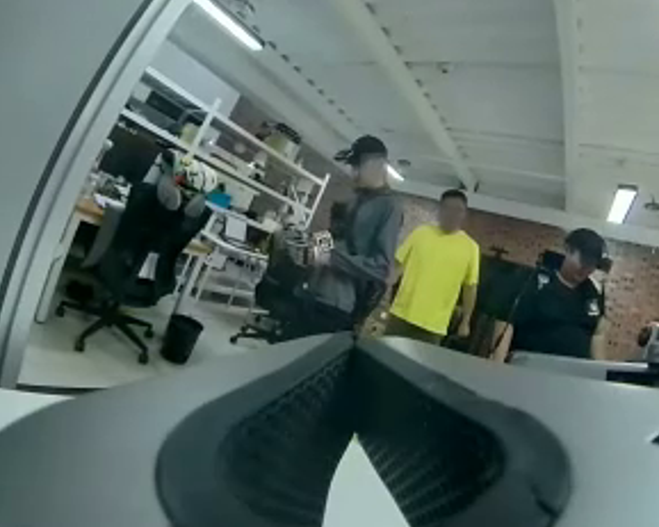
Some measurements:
**Question:** distance camera the surface at <395, 12>
Answer in cm. Reply in plain English.
**Answer:** It's about 208 cm away.

**Question:** The surface at <251, 272> or the surface at <511, 99>: which one is farther away from the camera? Reply in plain English.
**Answer:** That's the surface at <251, 272>.

**Question:** How far off is the surface at <263, 90> from whoever took this picture in cm? Reply in plain English.
**Answer:** Roughly 382 cm.

**Question:** I'd like the distance from the camera to the surface at <297, 117>. Answer in cm. Reply in plain English.
**Answer:** It's 427 cm away.

**Question:** How much is the distance from the surface at <297, 117> to the surface at <251, 272> in cm? Reply in plain English.
**Answer:** They're about 235 cm apart.

**Question:** depth of the surface at <117, 297>
Answer in cm. Reply in plain English.
**Answer:** Estimated at 193 cm.

